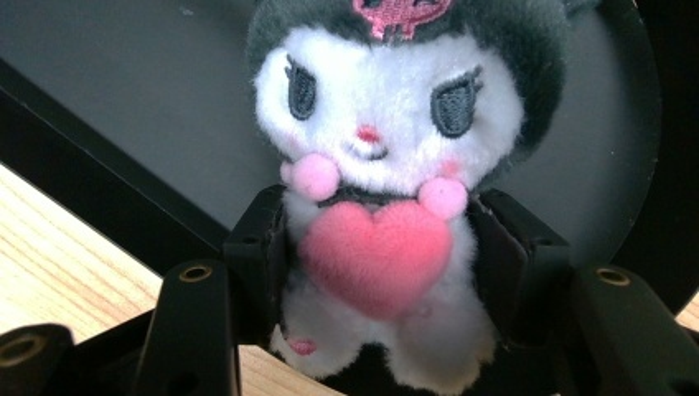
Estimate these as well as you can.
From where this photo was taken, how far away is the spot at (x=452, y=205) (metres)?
0.065 m.
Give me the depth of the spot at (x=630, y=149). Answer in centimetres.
12.0 cm.
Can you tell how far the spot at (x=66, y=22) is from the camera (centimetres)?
11.2 cm.
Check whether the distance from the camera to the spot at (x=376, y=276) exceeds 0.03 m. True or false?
True.
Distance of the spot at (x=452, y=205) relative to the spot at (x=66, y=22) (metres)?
0.130 m.
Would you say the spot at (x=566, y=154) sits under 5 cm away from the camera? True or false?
False.
